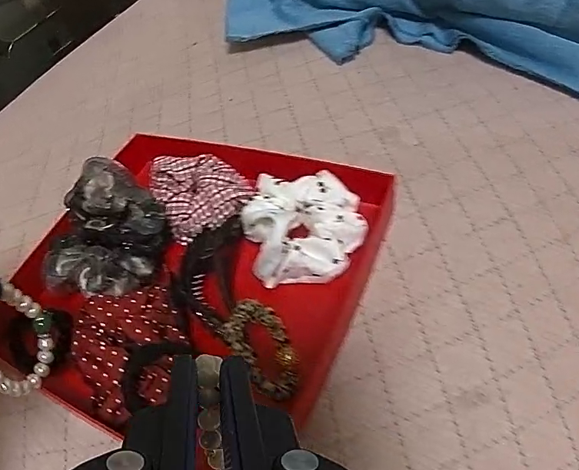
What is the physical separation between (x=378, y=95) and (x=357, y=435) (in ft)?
1.072

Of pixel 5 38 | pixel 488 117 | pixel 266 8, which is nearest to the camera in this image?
pixel 488 117

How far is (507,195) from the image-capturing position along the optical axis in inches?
13.64

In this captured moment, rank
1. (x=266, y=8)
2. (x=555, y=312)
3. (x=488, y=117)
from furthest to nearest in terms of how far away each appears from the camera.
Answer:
1. (x=266, y=8)
2. (x=488, y=117)
3. (x=555, y=312)

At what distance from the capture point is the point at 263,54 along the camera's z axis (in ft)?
1.770

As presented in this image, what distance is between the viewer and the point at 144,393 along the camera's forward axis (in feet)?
0.836

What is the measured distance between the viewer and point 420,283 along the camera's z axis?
310mm

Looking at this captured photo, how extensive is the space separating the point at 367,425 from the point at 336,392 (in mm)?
28

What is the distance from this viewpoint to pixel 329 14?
1.780ft

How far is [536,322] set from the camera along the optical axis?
27.7cm

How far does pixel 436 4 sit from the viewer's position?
49.1cm

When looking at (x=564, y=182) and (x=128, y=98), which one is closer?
(x=564, y=182)

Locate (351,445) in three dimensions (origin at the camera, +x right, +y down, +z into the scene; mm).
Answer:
(39, 116, 245)

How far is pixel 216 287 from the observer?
0.307 meters

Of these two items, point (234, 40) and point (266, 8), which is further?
point (266, 8)

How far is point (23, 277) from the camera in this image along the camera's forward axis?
317 mm

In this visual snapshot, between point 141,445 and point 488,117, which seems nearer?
point 141,445

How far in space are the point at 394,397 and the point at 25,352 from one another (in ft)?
0.834

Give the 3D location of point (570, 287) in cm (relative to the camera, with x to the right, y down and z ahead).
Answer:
(19.8, 3.4, 28.7)

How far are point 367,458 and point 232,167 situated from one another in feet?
0.813

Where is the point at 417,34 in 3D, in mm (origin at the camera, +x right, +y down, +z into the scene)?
(162, -237, 518)

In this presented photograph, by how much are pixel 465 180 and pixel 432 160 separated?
1.34 inches

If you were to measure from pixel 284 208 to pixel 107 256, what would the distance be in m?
0.129
